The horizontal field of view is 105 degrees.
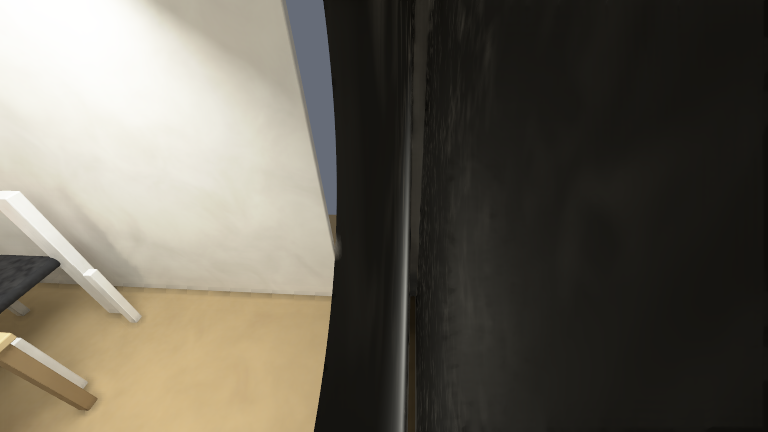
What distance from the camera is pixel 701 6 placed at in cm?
5.7

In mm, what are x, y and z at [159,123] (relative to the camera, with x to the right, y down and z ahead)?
(-1168, -481, 1543)

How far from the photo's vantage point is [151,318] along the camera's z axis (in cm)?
227.0

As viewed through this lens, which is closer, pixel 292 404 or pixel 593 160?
pixel 593 160

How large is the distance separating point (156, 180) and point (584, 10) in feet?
7.260

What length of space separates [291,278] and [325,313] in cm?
37.0

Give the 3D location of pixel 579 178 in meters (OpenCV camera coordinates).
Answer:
(0.065, -0.012, 0.098)

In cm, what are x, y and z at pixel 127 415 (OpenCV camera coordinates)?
(-151.7, 118.0, 175.4)

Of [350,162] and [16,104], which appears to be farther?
[16,104]

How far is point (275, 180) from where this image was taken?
1.705 m

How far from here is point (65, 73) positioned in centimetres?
142.1

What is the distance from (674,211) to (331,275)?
2.223 m

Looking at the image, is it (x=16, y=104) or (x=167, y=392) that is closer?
(x=16, y=104)

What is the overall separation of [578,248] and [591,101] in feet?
0.153

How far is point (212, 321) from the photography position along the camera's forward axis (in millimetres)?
2228

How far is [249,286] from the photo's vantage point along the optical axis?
2.367 m

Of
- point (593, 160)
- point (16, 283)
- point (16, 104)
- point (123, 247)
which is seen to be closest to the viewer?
point (593, 160)

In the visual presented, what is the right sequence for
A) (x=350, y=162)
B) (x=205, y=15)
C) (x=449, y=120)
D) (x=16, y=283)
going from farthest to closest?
(x=16, y=283), (x=205, y=15), (x=449, y=120), (x=350, y=162)

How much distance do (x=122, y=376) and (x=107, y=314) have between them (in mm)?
653

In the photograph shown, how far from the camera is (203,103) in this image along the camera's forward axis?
1.456 meters

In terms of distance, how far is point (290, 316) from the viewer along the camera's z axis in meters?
2.234

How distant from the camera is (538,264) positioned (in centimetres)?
12.8

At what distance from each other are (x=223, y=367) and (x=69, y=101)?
172.9 cm
